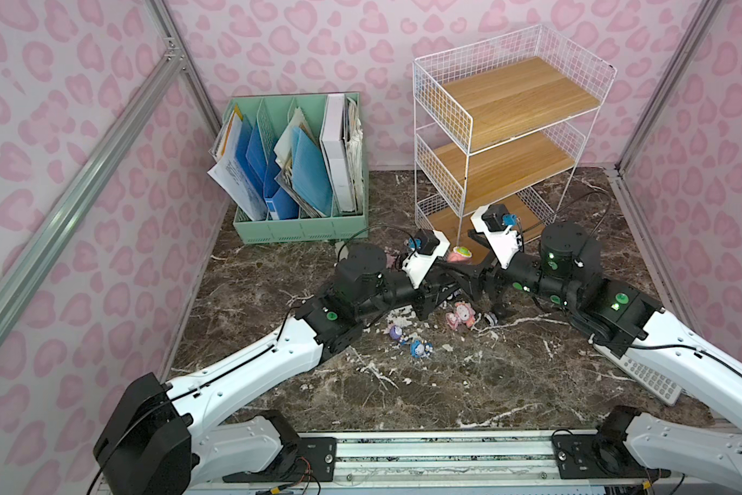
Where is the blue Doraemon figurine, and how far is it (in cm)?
(419, 349), 86.0 cm
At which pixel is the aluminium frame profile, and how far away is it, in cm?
(71, 212), 63.1 cm
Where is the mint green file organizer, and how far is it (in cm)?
(312, 228), 103.1 cm
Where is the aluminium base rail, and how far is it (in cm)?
(310, 458), 74.9 cm
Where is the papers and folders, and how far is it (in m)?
(305, 175), 0.957 m
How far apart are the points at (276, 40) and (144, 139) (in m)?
0.370
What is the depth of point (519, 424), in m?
0.790
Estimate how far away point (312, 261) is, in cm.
103.5
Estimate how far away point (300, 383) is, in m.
0.846
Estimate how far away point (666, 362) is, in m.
0.470
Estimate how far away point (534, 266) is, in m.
0.586
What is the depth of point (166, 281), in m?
0.947
